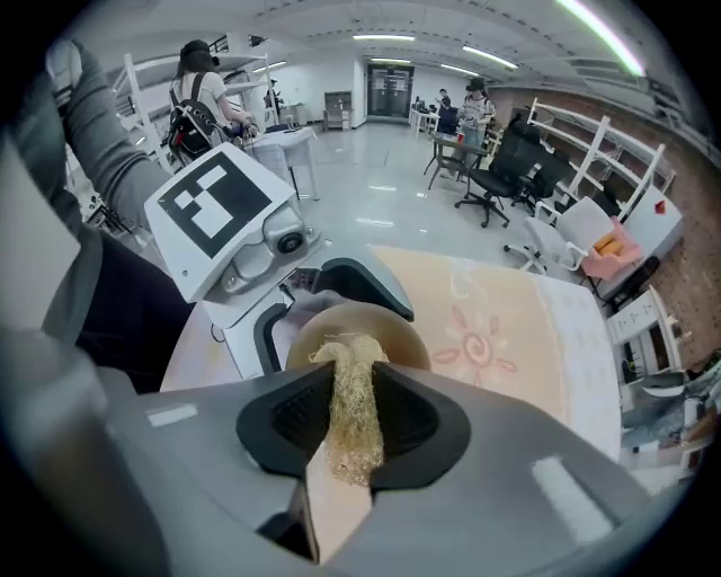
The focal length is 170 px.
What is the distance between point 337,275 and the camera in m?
0.16

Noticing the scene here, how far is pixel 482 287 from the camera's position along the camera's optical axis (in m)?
0.23

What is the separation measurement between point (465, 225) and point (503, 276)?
171.0 cm

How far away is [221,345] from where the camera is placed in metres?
0.18

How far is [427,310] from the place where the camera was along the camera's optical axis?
0.680 feet

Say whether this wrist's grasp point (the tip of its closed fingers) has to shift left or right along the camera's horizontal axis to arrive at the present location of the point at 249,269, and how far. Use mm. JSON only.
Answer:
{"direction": "left", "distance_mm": 65}

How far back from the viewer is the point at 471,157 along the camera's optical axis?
1.76 m

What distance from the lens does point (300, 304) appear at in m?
0.21

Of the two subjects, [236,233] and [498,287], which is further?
[498,287]

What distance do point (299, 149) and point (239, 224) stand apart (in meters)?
1.67

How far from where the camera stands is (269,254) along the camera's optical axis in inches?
4.20

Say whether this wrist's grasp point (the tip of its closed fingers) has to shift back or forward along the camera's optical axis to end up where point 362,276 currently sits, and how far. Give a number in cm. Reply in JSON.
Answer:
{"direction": "forward", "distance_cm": 4.4}

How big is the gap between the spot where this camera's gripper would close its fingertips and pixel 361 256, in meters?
0.09

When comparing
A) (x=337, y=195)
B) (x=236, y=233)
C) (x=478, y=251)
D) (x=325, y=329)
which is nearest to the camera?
(x=236, y=233)

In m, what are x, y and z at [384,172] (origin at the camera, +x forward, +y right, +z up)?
(2.301, 0.394, 1.648)

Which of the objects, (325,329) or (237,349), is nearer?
(237,349)

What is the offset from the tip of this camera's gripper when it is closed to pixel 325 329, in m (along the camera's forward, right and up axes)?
(0.047, -0.024, 0.009)

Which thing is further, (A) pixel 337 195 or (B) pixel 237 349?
(A) pixel 337 195

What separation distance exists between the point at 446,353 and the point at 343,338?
12.2 centimetres

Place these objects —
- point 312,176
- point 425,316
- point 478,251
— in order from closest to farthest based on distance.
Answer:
point 425,316, point 478,251, point 312,176

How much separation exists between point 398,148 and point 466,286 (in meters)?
4.21

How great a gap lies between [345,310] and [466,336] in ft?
0.51

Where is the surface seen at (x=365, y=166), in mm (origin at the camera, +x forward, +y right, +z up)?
(2470, 114, 1894)

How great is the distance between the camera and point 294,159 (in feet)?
4.22

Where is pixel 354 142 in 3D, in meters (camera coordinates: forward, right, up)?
(3.391, -0.102, 3.326)

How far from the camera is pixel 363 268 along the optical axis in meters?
0.15

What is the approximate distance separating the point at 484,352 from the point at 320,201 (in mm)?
2064
